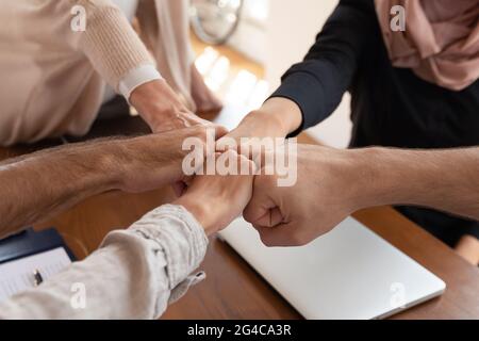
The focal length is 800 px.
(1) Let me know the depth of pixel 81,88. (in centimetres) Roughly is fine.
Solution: It's about 131 cm away.
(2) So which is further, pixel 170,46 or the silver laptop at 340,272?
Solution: My answer is pixel 170,46.
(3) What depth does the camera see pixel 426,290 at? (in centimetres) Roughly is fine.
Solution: The camera is 103 cm from pixel 426,290.
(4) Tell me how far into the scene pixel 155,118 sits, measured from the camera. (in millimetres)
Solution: Maybe 1192 mm.
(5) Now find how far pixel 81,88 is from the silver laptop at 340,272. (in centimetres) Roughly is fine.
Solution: I'd say 54 cm.
